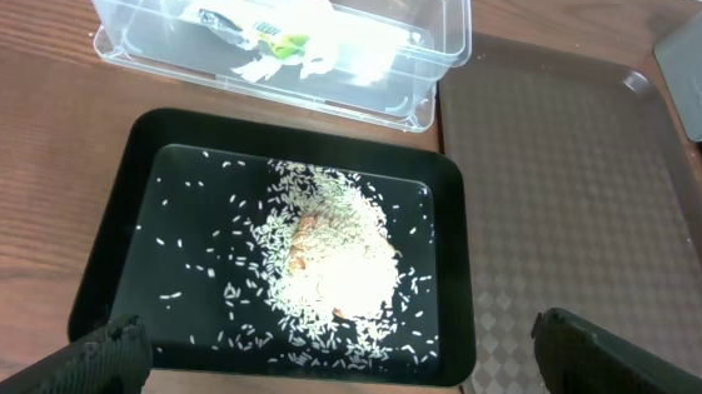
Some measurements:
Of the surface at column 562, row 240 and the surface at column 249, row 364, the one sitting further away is the surface at column 562, row 240.
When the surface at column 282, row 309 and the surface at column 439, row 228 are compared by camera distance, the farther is the surface at column 439, row 228.
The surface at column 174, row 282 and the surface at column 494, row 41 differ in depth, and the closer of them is the surface at column 174, row 282.
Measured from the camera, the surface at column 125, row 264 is 29.6 cm away.
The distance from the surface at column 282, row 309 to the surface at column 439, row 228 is 15.5 cm.
